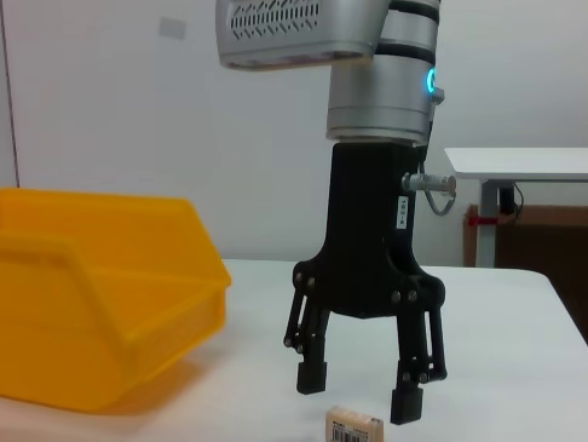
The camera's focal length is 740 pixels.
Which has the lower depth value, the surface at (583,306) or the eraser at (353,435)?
eraser at (353,435)
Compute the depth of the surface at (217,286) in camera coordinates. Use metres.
0.537
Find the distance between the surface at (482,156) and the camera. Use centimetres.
229.1
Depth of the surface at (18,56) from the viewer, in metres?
0.841
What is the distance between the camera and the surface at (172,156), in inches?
33.4
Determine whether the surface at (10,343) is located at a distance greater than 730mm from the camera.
no
